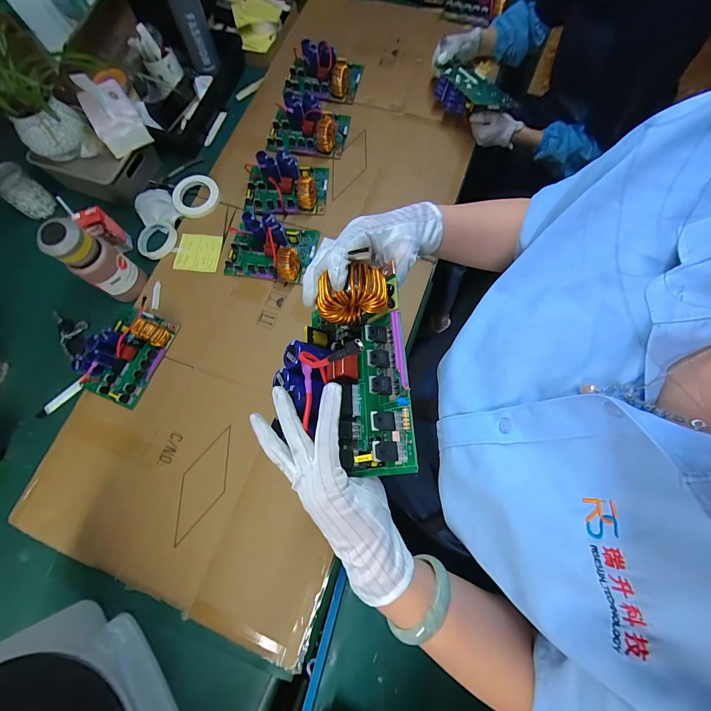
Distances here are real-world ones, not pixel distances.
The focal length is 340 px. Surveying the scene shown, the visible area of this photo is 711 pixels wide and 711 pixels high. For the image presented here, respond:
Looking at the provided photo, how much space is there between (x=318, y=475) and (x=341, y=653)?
75.3 centimetres

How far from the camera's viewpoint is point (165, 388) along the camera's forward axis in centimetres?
70.6

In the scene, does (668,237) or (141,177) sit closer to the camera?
(668,237)

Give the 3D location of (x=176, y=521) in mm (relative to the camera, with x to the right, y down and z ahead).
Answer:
(-339, 313, 637)

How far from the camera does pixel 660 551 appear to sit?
7.10 inches

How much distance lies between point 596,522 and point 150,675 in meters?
0.753

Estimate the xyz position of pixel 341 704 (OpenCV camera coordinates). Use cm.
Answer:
(-2.9, 74.0, 71.4)

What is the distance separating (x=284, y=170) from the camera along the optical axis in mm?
780

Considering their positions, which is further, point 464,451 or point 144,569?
point 144,569

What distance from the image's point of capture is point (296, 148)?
2.761ft

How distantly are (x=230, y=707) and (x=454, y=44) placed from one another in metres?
1.432

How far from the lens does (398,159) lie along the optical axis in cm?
84.0

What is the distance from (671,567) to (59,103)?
113.3cm

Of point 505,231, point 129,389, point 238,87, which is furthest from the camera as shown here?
point 238,87

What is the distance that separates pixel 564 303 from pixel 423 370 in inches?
10.21

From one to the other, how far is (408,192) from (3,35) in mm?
839

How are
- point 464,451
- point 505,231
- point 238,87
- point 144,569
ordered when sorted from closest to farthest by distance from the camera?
point 464,451
point 505,231
point 144,569
point 238,87

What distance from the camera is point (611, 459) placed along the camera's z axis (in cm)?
20.8

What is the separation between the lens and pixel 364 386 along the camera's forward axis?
0.325 meters

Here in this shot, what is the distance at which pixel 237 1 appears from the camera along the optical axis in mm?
919

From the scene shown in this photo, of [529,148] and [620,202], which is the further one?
[529,148]

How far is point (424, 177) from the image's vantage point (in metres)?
0.834

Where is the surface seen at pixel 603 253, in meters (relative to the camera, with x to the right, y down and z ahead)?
(0.181, -0.075, 0.246)
